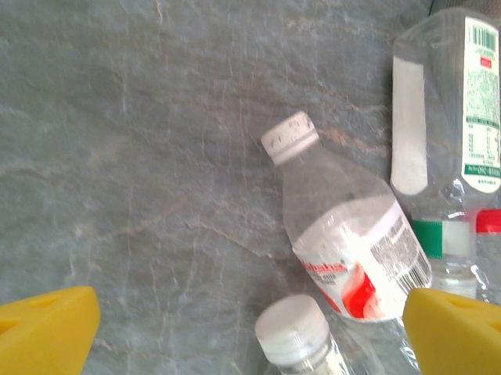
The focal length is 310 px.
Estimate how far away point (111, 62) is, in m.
0.182
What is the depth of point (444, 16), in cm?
21.3
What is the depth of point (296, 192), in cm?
17.8
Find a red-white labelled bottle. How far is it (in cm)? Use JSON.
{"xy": [348, 254], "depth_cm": 16.0}
